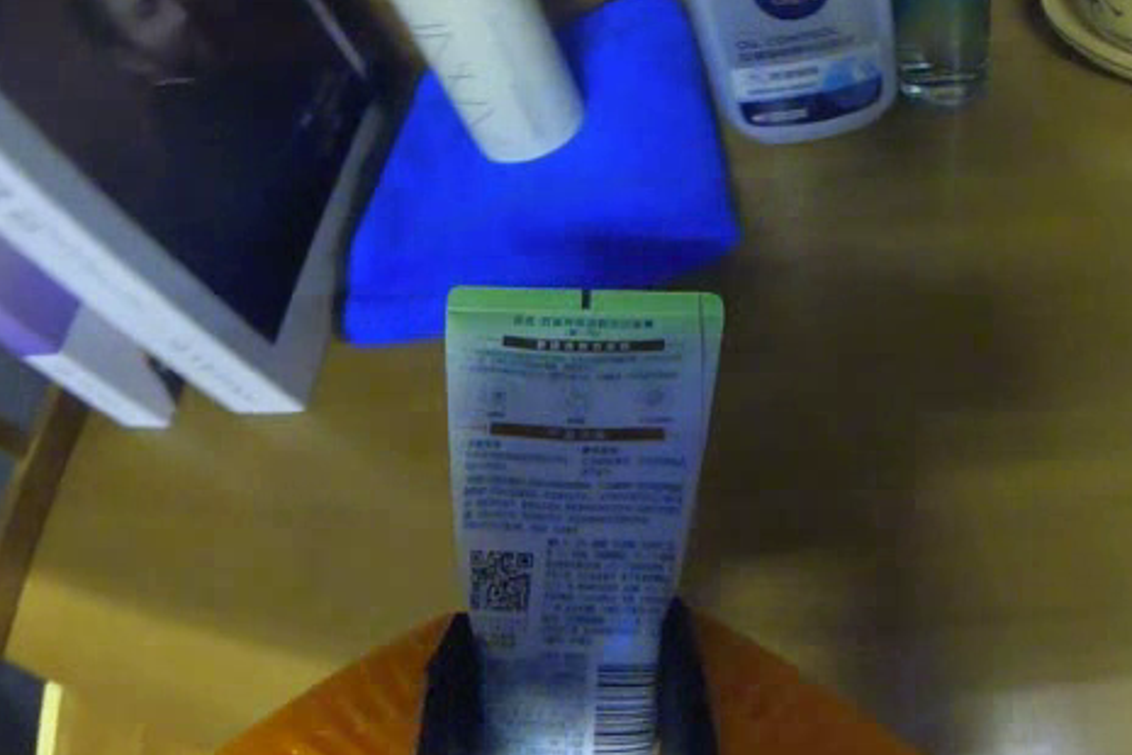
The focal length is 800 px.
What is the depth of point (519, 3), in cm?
23.7
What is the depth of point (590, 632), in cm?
12.2
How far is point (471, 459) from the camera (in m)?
0.121
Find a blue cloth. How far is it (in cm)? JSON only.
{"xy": [592, 217], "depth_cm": 24.8}
